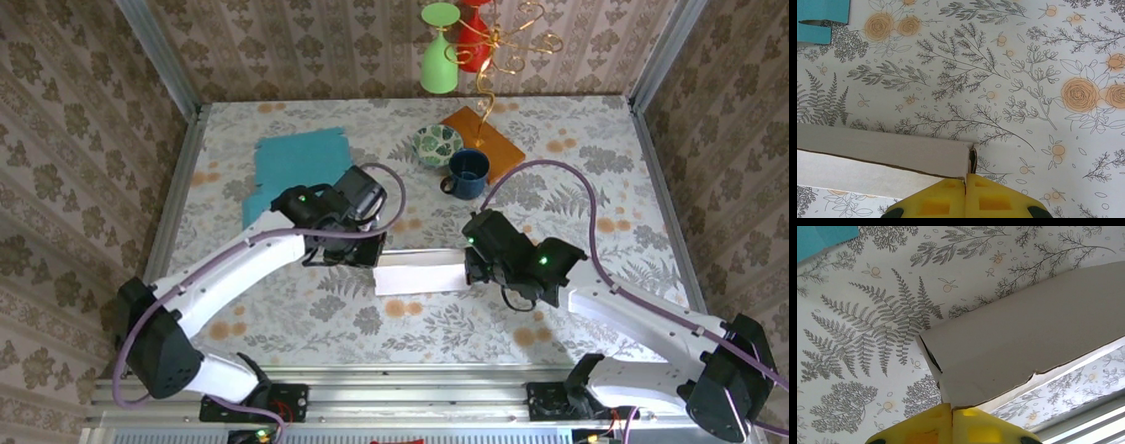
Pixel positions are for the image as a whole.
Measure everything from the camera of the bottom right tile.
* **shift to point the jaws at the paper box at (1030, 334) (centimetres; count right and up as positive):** +4.7, +1.5
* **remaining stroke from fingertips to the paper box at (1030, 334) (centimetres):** 4.9
